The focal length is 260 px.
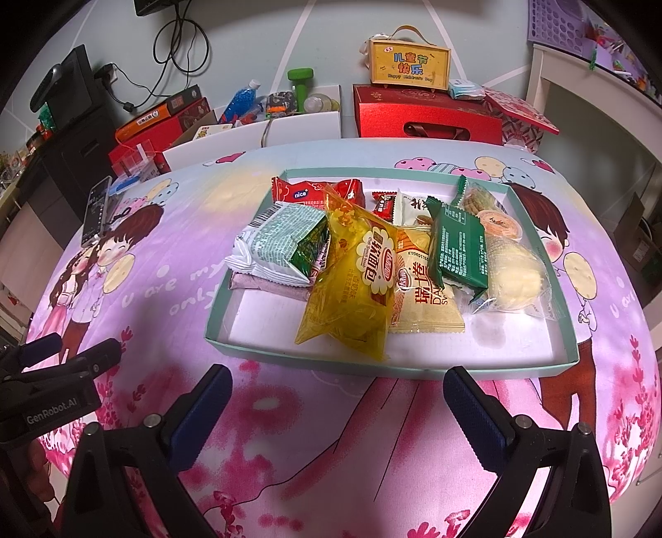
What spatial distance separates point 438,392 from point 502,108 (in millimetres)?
613

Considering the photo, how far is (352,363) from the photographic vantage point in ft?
0.524

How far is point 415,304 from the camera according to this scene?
0.542 feet

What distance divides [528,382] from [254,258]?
22.9 centimetres

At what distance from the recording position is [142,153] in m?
0.494

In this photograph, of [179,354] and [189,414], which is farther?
[179,354]

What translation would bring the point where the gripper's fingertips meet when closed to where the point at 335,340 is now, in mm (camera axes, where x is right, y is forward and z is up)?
(-1, 60, 0)

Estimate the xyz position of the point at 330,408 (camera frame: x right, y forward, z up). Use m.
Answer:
(-0.003, 0.163, -0.080)

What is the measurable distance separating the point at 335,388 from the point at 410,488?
0.296 feet

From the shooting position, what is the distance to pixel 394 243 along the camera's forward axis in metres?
0.163

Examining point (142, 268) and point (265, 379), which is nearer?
point (265, 379)

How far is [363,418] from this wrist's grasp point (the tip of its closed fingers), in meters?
0.059

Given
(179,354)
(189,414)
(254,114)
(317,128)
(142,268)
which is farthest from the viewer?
(254,114)

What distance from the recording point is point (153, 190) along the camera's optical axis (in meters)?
0.379

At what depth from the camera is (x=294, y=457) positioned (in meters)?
0.144

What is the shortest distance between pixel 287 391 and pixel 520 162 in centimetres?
48.6

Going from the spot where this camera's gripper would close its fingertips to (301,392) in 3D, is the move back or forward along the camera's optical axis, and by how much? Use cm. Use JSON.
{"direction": "forward", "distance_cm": 4.2}

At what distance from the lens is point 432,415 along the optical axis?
0.151 meters

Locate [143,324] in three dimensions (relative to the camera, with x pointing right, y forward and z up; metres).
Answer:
(-0.206, 0.215, -0.035)

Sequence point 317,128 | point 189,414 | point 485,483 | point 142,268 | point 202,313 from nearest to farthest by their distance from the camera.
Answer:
point 189,414
point 485,483
point 202,313
point 142,268
point 317,128

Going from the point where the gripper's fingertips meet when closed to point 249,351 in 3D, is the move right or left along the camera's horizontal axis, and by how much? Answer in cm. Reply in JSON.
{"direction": "left", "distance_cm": 6.1}

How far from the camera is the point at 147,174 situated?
1.631 ft

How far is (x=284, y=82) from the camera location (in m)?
0.549

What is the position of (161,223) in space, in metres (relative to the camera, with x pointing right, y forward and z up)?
(-0.263, 0.311, 0.104)

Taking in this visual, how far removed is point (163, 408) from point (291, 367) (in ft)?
0.404

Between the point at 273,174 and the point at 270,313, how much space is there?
0.233 metres

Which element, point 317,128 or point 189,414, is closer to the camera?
point 189,414
